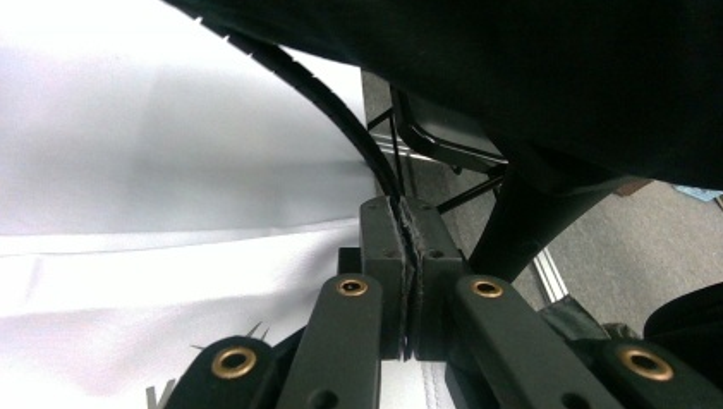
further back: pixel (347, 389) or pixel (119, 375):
pixel (119, 375)
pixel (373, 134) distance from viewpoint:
1.304 meters
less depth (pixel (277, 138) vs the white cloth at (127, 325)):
the white cloth at (127, 325)
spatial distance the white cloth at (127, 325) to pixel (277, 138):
0.115 meters
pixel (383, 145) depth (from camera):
1.299 meters
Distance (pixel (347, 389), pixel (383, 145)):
1.273 meters
